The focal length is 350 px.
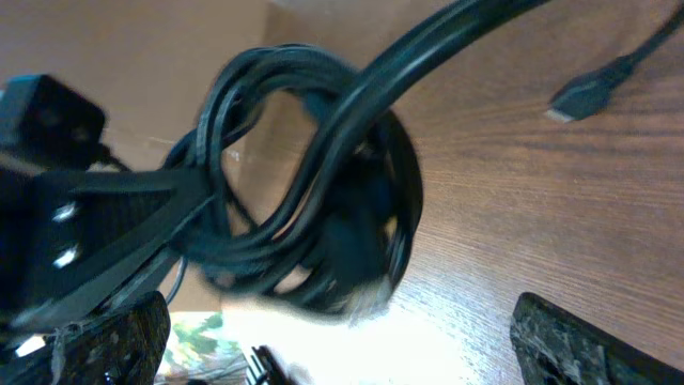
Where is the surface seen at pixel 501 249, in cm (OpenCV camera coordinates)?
(10.9, 3.9, 23.3)

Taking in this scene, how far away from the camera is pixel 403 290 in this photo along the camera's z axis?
12.22 inches

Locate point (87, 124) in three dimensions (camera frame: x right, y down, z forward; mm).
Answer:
(-151, -40, 206)

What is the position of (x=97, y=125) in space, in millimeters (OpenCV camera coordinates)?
(-149, -40, 212)

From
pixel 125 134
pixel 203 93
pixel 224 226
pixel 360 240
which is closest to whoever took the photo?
pixel 360 240

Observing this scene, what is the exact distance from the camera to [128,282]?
0.512 ft

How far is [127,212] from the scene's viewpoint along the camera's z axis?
151mm

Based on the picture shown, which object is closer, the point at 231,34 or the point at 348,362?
the point at 348,362

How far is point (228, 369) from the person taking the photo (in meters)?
2.440

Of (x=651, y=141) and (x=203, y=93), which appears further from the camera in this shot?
(x=203, y=93)

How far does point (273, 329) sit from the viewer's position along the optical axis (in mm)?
560

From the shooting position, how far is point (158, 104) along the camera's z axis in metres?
0.804

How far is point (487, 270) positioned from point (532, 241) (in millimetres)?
38

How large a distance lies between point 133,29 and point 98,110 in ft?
2.333

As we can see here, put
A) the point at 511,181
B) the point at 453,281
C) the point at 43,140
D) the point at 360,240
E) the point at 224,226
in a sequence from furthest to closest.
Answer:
the point at 453,281
the point at 511,181
the point at 43,140
the point at 224,226
the point at 360,240

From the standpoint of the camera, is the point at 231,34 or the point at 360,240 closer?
the point at 360,240

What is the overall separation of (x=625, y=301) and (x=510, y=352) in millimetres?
75

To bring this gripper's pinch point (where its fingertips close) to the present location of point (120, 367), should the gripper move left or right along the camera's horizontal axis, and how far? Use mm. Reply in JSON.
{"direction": "left", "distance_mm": 49}

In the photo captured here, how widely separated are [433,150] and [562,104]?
11.2cm

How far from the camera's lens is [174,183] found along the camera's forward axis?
0.156 m

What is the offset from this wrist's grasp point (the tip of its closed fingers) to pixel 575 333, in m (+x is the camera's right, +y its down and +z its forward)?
(0.049, -0.006, -0.024)

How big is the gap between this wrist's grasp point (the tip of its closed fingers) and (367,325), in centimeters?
27.5

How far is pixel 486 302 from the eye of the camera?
0.777 ft

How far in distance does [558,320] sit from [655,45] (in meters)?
0.182

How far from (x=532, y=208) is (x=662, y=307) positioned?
78 mm

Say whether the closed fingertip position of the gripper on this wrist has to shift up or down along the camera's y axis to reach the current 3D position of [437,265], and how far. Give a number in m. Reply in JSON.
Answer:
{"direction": "down", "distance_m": 0.025}

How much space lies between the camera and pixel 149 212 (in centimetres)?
15.1
